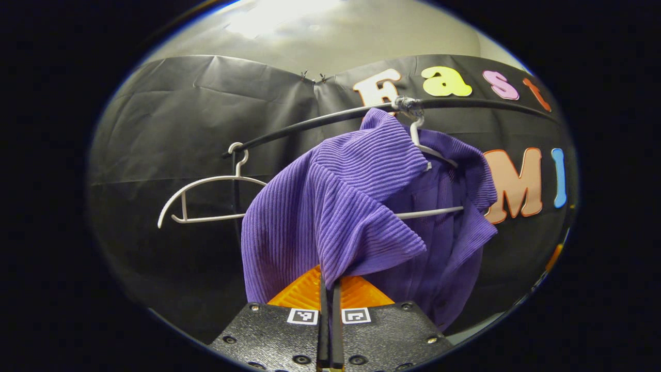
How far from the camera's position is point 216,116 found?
41.8cm

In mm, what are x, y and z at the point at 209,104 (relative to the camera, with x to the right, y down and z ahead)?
(-429, -344, 389)

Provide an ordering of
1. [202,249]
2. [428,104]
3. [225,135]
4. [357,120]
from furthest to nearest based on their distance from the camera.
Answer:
[357,120] > [225,135] > [202,249] > [428,104]

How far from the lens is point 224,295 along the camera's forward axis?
1.180 ft

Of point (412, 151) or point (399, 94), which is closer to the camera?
point (412, 151)

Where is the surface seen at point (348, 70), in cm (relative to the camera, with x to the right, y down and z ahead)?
(10.9, -82.8, 75.8)

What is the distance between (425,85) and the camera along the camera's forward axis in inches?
19.17

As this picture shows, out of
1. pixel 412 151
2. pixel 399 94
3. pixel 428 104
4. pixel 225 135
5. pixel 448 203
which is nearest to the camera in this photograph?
pixel 412 151

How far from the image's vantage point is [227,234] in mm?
426

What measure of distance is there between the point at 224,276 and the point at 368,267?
533 millimetres

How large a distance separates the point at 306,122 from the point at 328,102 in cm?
74.4

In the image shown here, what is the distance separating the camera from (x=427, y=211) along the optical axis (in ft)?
0.652

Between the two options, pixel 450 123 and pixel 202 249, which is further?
pixel 450 123

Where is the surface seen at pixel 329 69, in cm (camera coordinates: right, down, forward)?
(-0.9, -93.9, 85.3)

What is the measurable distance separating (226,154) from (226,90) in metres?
0.385

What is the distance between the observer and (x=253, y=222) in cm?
12.6

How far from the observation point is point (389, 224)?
4.13 inches

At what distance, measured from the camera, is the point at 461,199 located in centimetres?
20.0

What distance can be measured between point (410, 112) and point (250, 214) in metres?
0.238

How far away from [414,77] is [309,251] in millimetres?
847

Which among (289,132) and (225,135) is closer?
(289,132)

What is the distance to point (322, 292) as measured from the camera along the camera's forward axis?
0.089 m

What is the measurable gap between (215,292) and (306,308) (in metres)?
0.549
